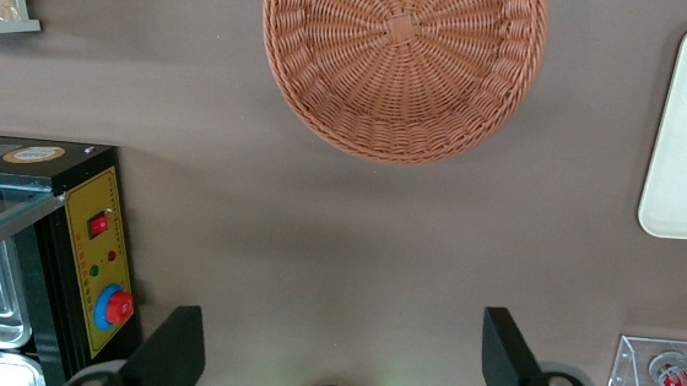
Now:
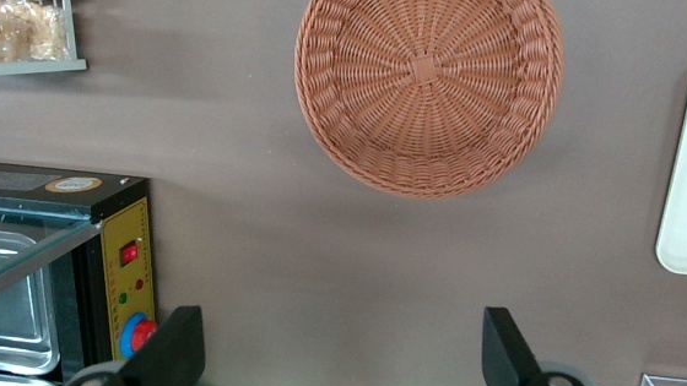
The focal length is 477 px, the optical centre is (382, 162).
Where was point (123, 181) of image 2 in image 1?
[88, 150]
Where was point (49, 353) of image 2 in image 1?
[21, 327]
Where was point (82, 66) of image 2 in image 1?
[36, 27]
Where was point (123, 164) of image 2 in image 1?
[87, 132]
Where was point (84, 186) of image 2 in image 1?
[45, 156]
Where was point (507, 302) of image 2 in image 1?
[488, 267]
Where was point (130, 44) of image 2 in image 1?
[87, 3]
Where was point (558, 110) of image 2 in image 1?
[542, 72]
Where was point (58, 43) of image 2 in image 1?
[5, 1]
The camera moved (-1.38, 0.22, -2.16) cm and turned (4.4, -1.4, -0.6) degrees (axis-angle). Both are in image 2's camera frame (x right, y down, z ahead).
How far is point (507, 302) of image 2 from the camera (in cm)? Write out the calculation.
Match in image 1: (488, 267)
Lens distortion: small
Corrected for the turn = (488, 267) rotated by (-4.4, 1.4, 0.6) degrees = (501, 308)
Parallax in x = 501 - 507 = -6 px, too small to triangulate
Estimated depth ~ 64.1 cm
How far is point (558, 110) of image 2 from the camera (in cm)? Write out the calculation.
Match in image 1: (542, 72)
Lens distortion: small
Corrected for the turn = (542, 72) rotated by (-4.4, 1.4, 0.6) degrees = (554, 111)
Parallax in x = 554 - 558 = -4 px, too small to triangulate
Estimated depth ~ 57.2 cm
